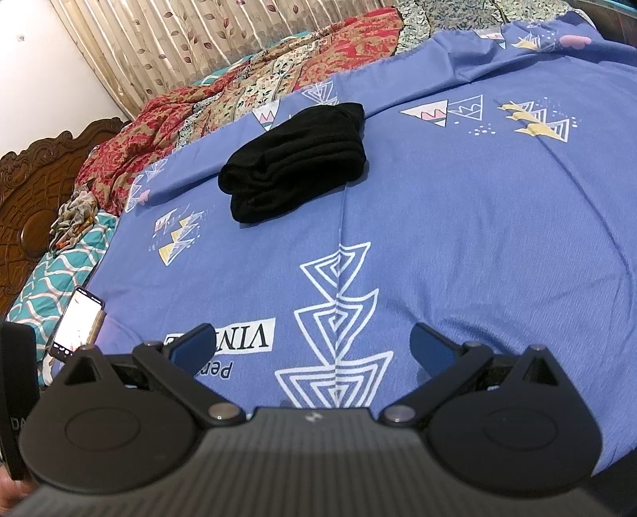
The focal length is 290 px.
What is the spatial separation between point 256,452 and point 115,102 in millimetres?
1873

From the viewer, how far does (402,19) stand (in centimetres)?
61.9

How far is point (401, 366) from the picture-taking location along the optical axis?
0.178 meters

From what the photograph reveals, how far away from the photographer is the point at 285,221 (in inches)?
14.84

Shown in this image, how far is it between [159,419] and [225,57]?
148.4cm

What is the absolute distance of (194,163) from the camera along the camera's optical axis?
67.7 cm

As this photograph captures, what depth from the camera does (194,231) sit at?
481 mm

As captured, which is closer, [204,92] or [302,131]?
[302,131]

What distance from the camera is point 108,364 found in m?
0.066

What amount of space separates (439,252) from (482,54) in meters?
0.472

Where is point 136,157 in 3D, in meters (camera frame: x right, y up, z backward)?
(-0.631, 0.352, -0.894)

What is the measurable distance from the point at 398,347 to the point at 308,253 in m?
0.150

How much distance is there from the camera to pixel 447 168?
28.8 centimetres

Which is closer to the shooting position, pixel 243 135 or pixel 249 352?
pixel 249 352

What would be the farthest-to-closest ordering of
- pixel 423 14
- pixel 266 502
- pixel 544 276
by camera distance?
pixel 423 14 → pixel 544 276 → pixel 266 502

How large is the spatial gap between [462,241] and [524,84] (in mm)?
373

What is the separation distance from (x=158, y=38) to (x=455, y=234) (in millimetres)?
1590

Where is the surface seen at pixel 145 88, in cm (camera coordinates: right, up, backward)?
(-89.6, 89.6, -123.3)

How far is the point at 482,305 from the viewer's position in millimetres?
175

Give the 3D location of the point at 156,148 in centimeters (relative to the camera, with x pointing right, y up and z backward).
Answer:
(-54.9, 37.6, -89.9)

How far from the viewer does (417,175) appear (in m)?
0.306

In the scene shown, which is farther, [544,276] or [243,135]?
[243,135]

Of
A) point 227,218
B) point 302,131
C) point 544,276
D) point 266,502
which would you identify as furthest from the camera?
point 227,218
